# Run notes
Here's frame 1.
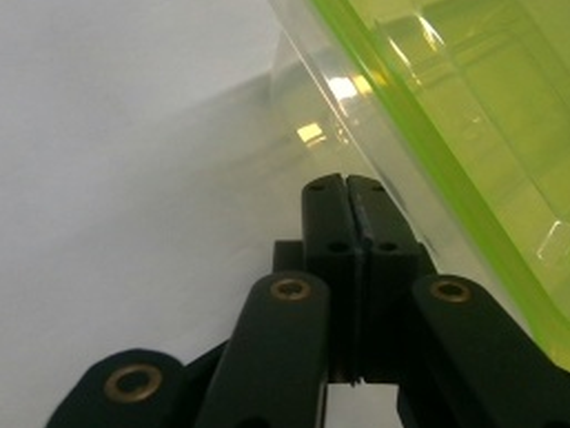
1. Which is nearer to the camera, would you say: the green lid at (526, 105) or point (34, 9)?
point (34, 9)
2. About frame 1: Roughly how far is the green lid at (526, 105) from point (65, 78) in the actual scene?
15.9 centimetres
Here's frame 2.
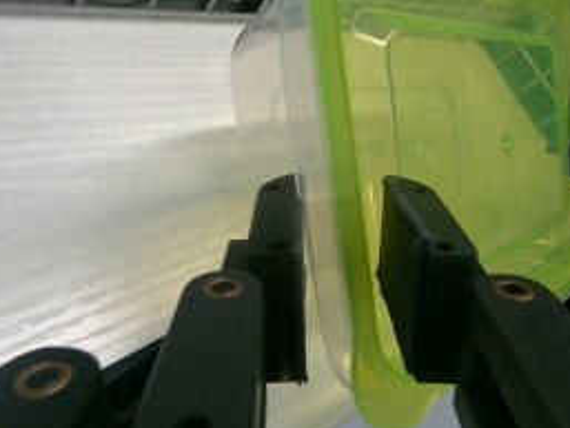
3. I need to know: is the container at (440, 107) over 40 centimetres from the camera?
nope
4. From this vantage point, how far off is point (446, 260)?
7.5 centimetres
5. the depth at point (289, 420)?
34.2 centimetres
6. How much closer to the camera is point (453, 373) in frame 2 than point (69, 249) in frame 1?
2.2 centimetres
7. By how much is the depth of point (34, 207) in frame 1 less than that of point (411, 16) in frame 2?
6.3 centimetres
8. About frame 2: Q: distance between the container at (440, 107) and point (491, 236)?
6.0 centimetres
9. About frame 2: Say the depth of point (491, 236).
19.8 centimetres
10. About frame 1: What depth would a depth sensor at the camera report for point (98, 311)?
10.2 centimetres
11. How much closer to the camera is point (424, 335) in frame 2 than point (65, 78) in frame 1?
3.6 centimetres
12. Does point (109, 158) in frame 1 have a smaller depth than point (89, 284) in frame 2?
yep
